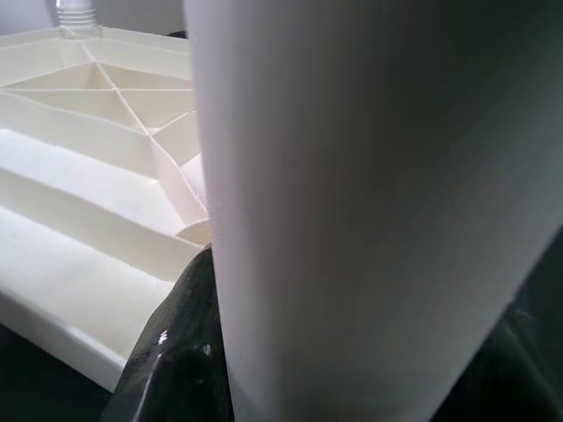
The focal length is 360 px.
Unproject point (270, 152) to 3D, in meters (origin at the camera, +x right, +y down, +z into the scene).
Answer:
(-0.001, -0.007, 0.047)

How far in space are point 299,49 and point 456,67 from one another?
0.057 ft

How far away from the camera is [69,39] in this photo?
38.7 centimetres

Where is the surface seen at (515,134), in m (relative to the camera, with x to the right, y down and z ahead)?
(0.028, -0.009, 0.042)

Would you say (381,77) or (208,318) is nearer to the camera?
(381,77)

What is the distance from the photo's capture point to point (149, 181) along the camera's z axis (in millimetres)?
198

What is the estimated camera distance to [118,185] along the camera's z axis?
0.189 meters

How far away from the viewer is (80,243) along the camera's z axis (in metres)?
0.154

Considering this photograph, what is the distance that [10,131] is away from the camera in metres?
0.232

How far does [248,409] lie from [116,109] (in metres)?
0.239

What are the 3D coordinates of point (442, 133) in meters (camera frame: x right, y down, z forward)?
(0.019, -0.009, 0.042)

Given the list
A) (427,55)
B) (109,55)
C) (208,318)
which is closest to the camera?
(427,55)

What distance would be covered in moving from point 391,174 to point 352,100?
0.034ft

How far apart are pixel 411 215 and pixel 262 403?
41mm

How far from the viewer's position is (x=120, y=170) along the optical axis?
20.4 cm

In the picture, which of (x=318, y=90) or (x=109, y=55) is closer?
(x=318, y=90)

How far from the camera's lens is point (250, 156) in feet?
0.158

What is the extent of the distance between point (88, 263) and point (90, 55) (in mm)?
293

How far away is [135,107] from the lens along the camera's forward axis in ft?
0.817

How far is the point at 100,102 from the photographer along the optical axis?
24.8 cm

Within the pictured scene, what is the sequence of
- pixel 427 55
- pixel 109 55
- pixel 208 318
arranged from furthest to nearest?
pixel 109 55
pixel 208 318
pixel 427 55

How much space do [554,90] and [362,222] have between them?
2.7cm
